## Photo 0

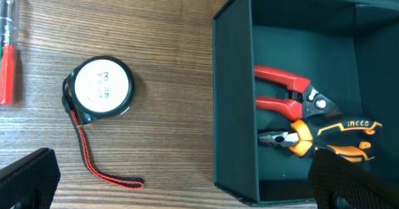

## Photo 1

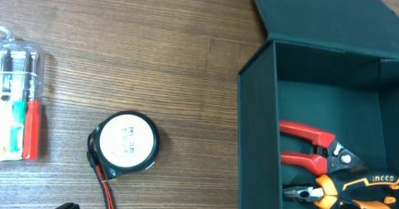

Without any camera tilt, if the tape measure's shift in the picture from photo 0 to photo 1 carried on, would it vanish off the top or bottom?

Bottom

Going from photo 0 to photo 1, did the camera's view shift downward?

No

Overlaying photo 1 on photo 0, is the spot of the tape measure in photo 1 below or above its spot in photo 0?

Below

